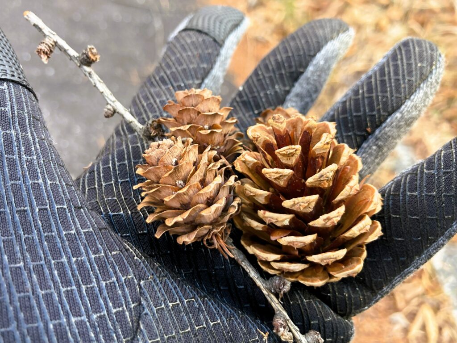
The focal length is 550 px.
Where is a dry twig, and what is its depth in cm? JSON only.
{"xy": [81, 66], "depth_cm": 16.5}
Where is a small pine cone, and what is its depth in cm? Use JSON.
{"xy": [305, 202], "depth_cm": 14.9}
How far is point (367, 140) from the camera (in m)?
0.206
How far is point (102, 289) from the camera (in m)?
0.144
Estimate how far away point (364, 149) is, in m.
0.207
